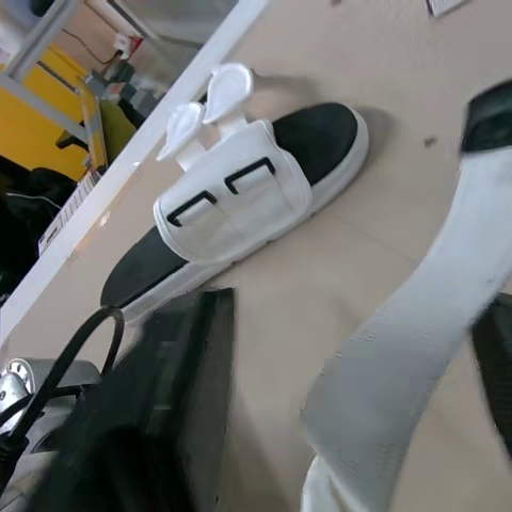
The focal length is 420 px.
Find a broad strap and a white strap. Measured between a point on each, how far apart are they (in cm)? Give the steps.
Broad strap: pixel (244, 189), depth ≈ 26.3 cm
White strap: pixel (367, 400), depth ≈ 7.6 cm
Gap across the image ≈ 8.6 cm
Depth gap = 26.3 − 7.6 = 18.7 cm
Straight-line distance = √(gap across the image² + depth gap²) = √(8.6² + 18.7²) = 20.6 cm
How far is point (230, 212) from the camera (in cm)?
27.4
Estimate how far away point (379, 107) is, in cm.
30.3
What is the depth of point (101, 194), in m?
0.605
